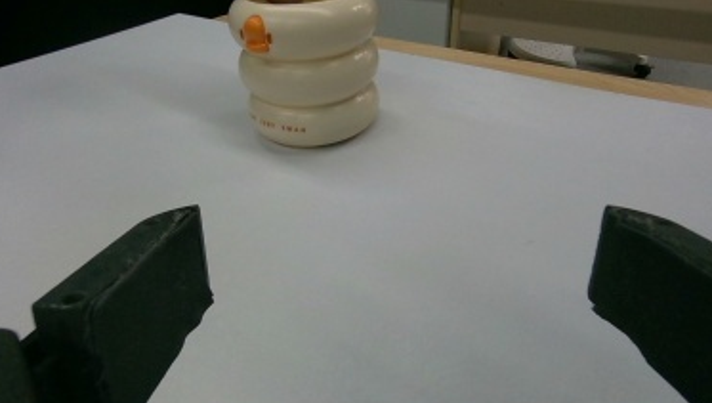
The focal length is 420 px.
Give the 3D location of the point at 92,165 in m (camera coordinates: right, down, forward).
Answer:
(-0.194, -0.027, 0.306)

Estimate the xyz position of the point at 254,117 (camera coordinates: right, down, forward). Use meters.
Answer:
(-0.075, -0.062, 0.308)

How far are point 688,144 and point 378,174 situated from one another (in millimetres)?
222

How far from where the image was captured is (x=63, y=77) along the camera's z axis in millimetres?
449

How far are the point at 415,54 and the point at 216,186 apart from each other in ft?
1.042

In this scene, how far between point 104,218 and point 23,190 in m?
0.080

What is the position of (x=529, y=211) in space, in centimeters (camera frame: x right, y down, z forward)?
(10.3, 0.6, 24.4)

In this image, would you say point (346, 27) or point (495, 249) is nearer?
point (495, 249)

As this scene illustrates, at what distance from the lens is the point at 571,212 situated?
24.0 centimetres

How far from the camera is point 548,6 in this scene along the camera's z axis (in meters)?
1.277

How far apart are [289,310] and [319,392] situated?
0.142 ft

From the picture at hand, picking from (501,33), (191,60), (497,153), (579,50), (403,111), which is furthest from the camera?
(579,50)

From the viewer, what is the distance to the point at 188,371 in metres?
0.175

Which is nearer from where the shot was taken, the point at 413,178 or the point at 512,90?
the point at 413,178

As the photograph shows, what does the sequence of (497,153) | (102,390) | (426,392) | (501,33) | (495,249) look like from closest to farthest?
1. (102,390)
2. (426,392)
3. (495,249)
4. (497,153)
5. (501,33)

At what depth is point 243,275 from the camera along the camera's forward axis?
0.706 ft

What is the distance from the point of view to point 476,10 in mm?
1407

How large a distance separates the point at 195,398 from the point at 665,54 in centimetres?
148.7

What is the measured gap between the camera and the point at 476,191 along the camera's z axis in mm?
260

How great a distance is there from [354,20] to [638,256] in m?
0.230

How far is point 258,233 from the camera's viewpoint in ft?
0.786

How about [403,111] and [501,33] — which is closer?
[403,111]

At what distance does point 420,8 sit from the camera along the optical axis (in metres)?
1.461
